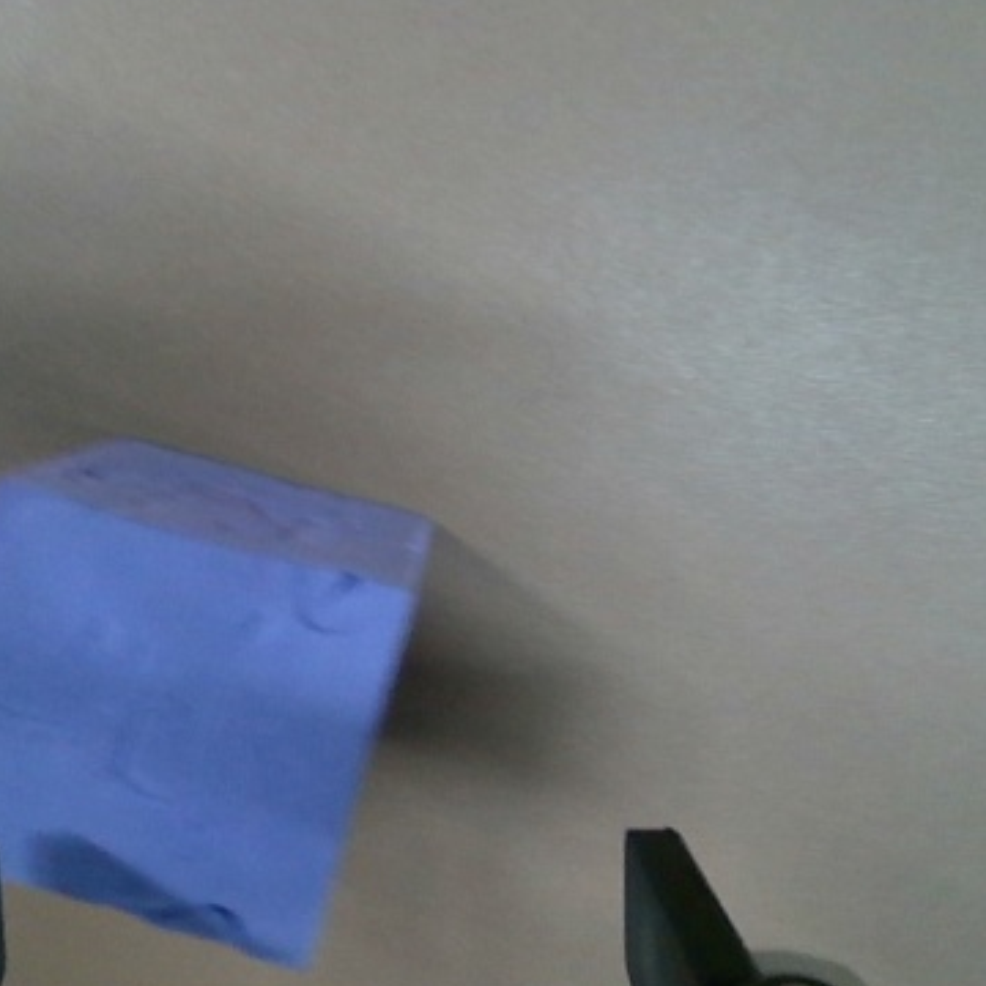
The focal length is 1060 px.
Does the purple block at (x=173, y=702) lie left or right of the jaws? Measured against the claw, the purple block at (x=173, y=702) lies left.
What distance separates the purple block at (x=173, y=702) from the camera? The distance between the camera and the purple block at (x=173, y=702) comes out to 6.0 inches.
